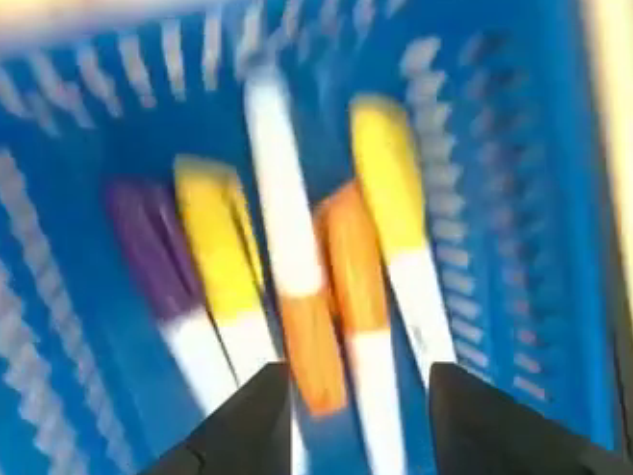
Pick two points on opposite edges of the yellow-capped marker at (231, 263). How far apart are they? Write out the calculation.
True span ≈ 1.5 cm
Endpoints: (199, 273), (258, 256)
Apparent span = √((258 − 199)² + (273 − 256)²) = 61 px
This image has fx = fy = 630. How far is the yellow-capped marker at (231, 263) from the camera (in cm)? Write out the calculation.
Depth = focal length × true span / apparent span = 630 × 1.5 / 61 = 15.5 cm
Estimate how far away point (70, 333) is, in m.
0.144
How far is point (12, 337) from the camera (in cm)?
11.5
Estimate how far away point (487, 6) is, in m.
0.110
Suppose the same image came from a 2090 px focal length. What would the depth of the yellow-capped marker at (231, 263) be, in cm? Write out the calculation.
Depth = focal length × true span / apparent span = 2090 × 1.5 / 61 = 51.4 cm
